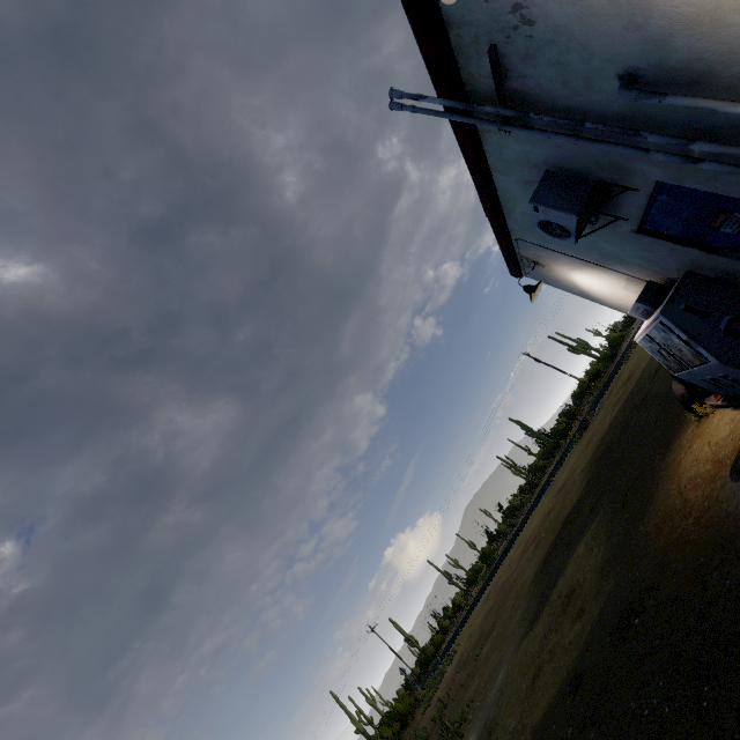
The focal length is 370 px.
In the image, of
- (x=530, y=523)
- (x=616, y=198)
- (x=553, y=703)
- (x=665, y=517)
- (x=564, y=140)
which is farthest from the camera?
(x=530, y=523)

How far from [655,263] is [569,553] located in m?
9.85

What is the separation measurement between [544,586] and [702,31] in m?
14.0

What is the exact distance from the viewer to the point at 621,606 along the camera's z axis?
585 cm

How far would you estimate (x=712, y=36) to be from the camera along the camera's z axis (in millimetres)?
2109

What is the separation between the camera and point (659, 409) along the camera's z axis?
10547mm

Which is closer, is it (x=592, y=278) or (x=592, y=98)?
(x=592, y=98)

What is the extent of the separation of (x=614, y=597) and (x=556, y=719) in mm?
2168

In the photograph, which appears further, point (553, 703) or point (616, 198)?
point (553, 703)

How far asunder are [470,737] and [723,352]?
12675mm

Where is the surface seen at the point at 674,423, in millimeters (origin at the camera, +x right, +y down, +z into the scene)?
(6845, 1208, 8312)

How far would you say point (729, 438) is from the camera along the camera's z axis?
525 centimetres

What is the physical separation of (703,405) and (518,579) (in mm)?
15461

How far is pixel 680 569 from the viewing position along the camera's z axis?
476 cm

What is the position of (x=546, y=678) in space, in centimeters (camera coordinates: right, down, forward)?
(360, 629, 756)

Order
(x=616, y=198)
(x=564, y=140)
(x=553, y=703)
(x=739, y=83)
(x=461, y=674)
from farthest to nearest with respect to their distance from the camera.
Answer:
1. (x=461, y=674)
2. (x=553, y=703)
3. (x=616, y=198)
4. (x=564, y=140)
5. (x=739, y=83)

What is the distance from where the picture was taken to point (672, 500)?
6.11 metres

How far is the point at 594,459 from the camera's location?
1642 centimetres

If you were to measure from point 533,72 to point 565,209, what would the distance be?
1.41 metres

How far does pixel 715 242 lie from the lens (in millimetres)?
3988

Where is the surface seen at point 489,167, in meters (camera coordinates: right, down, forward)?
(1.51, -2.56, 4.66)

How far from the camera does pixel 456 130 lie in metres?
4.09

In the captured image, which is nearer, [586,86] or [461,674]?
[586,86]
